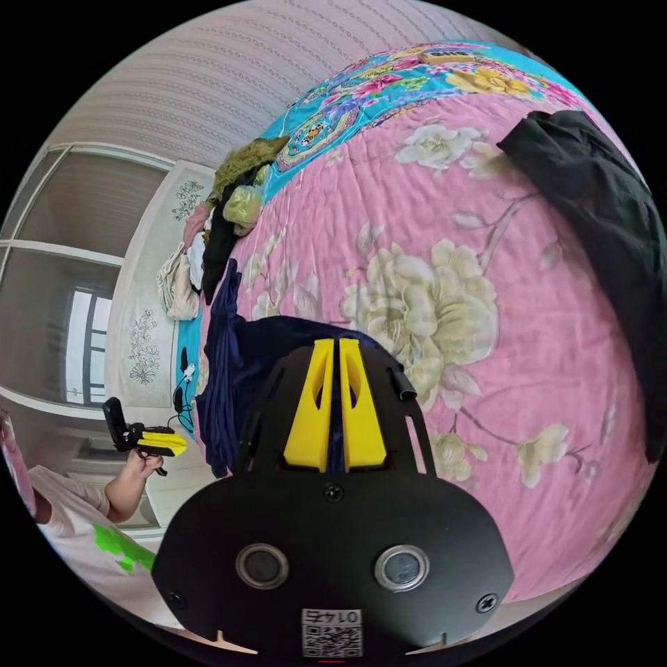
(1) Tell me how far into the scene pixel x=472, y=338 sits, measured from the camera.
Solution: 0.156 m
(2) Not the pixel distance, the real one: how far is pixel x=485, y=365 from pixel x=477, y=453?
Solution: 0.083 m
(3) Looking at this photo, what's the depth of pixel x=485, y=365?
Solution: 0.145 m
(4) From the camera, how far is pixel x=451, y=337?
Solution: 0.169 m
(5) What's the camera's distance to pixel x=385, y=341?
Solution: 0.222 m
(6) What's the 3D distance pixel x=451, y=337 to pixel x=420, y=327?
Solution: 0.035 m
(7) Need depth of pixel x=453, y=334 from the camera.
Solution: 0.168 m
